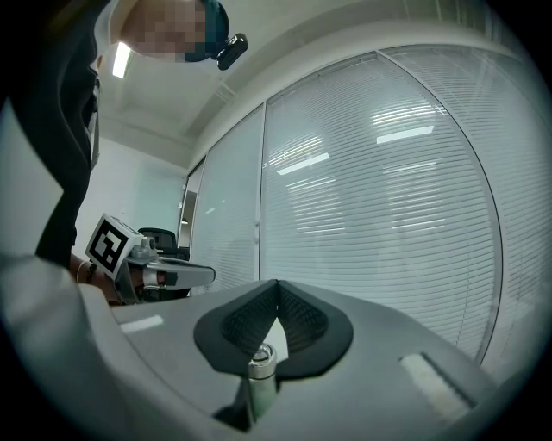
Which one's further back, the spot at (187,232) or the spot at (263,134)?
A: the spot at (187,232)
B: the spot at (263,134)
A: the spot at (187,232)
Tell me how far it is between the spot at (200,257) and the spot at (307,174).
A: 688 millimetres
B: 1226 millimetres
B: 1226 millimetres
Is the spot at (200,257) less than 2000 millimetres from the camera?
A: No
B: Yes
B: Yes
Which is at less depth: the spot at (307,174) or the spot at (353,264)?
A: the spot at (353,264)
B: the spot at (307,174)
A: the spot at (353,264)
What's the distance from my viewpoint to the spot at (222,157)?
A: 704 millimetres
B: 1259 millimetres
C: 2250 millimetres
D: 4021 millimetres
B: 1259 millimetres
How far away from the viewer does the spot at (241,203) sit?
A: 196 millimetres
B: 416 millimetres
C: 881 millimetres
C: 881 millimetres
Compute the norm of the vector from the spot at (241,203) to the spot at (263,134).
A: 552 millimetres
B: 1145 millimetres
A: 552 millimetres
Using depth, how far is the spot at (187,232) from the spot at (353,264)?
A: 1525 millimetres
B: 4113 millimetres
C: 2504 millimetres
C: 2504 millimetres
